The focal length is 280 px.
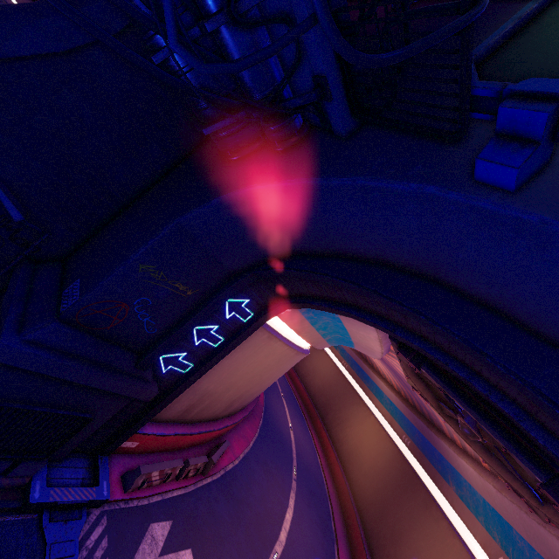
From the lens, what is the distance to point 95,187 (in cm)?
827

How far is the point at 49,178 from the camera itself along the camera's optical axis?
7652 millimetres

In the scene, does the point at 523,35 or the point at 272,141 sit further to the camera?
the point at 272,141

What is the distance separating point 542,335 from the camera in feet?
14.6

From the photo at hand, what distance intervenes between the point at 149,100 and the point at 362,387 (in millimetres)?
39366

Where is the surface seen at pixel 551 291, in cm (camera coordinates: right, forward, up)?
(356, 366, -15)

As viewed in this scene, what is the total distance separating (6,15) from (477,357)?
1140 centimetres

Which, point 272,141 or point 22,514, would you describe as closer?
point 272,141

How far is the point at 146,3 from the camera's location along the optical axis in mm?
4668

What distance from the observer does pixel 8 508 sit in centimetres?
739

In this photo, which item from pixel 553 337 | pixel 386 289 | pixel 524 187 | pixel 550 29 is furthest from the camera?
pixel 386 289

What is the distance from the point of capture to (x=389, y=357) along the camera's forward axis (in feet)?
57.3

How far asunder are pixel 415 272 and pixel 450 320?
47.4 inches

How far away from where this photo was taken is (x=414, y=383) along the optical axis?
36.1 feet

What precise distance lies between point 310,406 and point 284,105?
140 feet

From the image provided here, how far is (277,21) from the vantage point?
4.46 metres

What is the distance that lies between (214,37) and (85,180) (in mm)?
5436

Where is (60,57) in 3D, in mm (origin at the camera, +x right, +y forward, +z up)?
(-5104, 6520, 5185)

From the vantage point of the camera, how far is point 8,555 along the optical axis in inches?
272

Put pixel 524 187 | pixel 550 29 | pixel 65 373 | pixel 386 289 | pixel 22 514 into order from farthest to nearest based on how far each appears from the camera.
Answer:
pixel 22 514, pixel 65 373, pixel 386 289, pixel 550 29, pixel 524 187

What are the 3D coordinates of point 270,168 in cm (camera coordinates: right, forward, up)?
(-20, 619, 247)

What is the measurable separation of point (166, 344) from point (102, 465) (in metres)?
5.54

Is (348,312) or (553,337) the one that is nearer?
(553,337)
